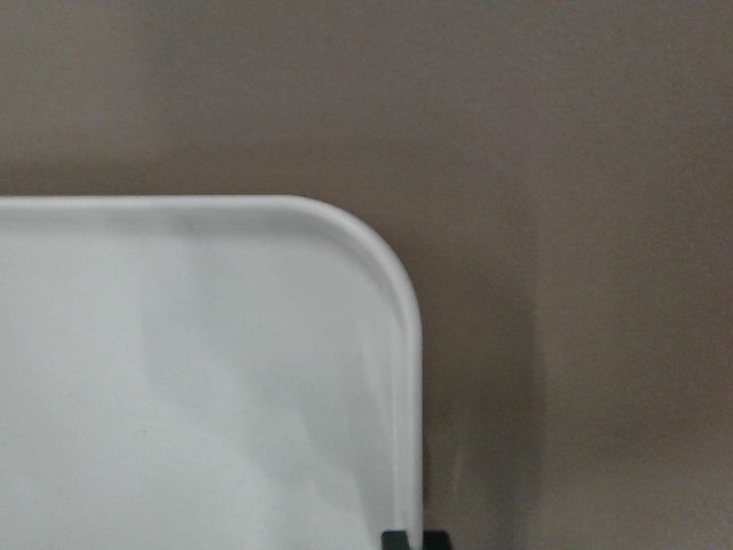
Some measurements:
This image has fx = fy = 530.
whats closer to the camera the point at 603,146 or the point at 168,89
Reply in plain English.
Comparing the point at 603,146 and the point at 168,89, the smaller distance from the camera belongs to the point at 603,146.

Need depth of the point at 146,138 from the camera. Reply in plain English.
The camera is separated from the point at 146,138 by 16 cm.

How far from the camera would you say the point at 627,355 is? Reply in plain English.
The z-distance from the camera to the point at 627,355 is 14 cm.

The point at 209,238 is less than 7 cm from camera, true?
no

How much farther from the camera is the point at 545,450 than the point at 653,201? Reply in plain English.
The front-to-back separation from the point at 653,201 back to the point at 545,450 is 2 cm.

